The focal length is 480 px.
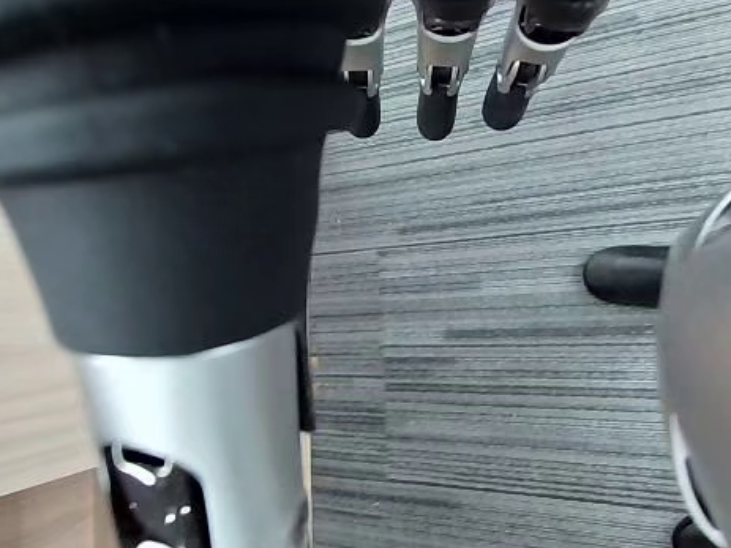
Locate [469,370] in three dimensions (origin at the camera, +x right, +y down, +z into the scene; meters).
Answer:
(0.134, 0.124, 0.615)

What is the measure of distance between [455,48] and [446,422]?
0.553 m

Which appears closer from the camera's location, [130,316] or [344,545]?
[130,316]

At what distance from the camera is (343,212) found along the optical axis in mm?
706

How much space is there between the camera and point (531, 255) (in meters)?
0.590

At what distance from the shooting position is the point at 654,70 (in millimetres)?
544

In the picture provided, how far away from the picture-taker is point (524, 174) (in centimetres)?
59.9

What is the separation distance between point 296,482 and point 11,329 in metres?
0.329

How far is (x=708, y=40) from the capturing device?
0.522 meters

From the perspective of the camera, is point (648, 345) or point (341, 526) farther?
point (341, 526)

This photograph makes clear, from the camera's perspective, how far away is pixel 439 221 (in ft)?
2.108

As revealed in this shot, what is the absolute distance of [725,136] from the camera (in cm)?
51.1

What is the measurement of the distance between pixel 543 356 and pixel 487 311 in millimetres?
85

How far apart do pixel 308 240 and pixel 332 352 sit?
2.105ft

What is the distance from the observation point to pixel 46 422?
0.332m

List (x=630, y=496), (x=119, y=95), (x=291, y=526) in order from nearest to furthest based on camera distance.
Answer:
1. (x=119, y=95)
2. (x=291, y=526)
3. (x=630, y=496)

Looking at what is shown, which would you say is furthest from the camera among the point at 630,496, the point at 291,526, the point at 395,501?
the point at 395,501

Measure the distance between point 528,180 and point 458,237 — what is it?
11.3 cm

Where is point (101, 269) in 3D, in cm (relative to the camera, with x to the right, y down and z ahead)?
(-3.0, -0.1, 5.3)

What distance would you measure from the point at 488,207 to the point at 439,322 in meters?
0.165

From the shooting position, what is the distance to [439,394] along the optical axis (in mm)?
630

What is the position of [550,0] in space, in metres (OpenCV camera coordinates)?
(0.038, -0.056, 0.094)

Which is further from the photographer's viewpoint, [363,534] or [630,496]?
[363,534]
